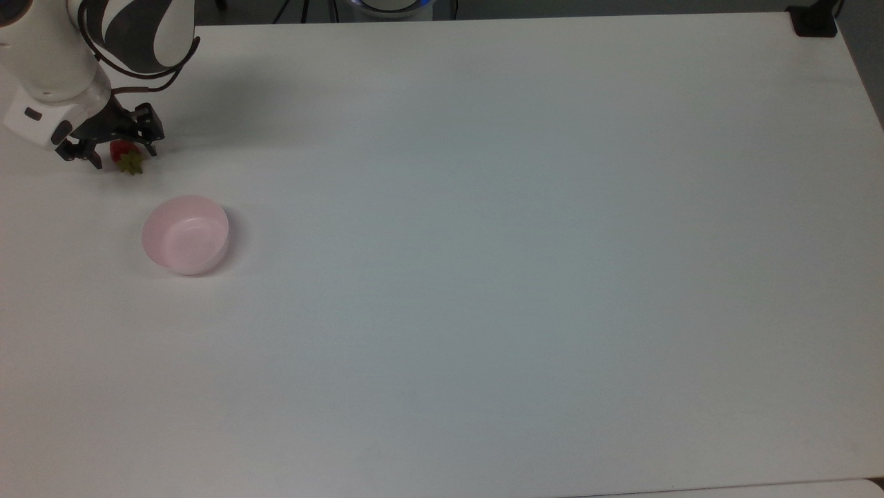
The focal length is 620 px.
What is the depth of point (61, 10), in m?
0.66
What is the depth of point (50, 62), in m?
0.67
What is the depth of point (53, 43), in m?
0.66
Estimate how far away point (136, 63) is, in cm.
69.2
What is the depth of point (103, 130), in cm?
81.2
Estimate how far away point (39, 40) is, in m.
0.64
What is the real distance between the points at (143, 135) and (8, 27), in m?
0.30
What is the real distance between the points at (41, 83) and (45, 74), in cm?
2.0
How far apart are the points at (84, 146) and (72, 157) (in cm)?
3.2
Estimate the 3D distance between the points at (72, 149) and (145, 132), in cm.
10.0
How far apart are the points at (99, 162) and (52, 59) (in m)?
0.29
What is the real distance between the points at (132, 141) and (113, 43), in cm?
23.5
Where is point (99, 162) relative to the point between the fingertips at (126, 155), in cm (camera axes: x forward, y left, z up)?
-1.6, 3.2, -1.2
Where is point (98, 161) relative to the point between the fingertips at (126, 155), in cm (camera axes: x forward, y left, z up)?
-2.0, 3.1, -1.1
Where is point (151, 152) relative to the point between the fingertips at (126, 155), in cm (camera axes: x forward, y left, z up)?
-0.5, -4.1, 0.5
